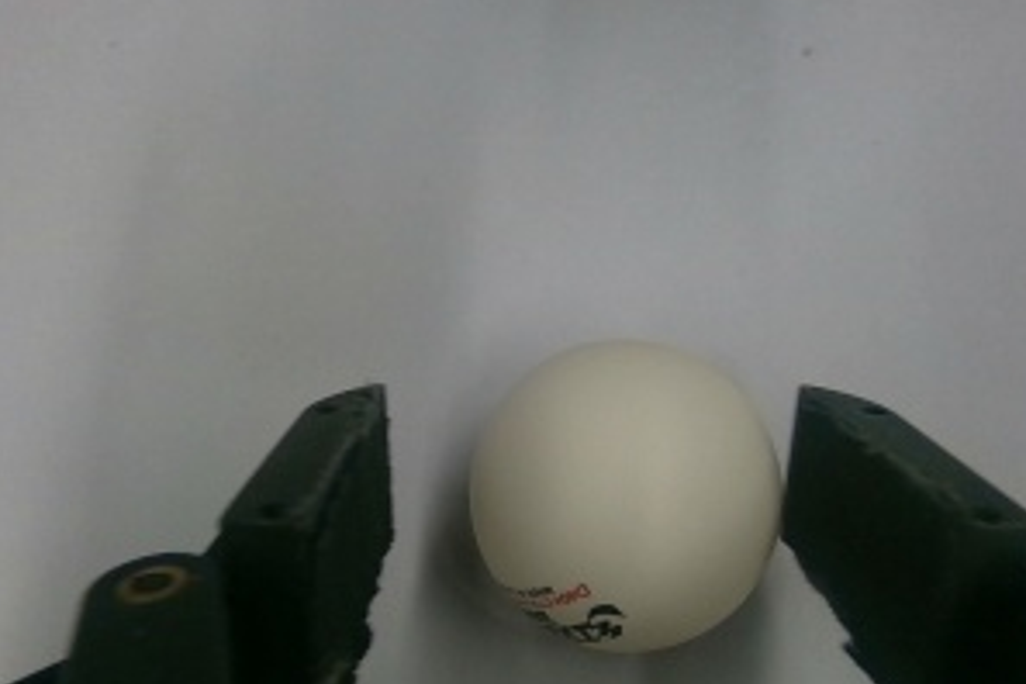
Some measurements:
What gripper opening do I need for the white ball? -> I'd estimate 0.032 m.
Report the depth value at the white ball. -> That's 0.074 m.
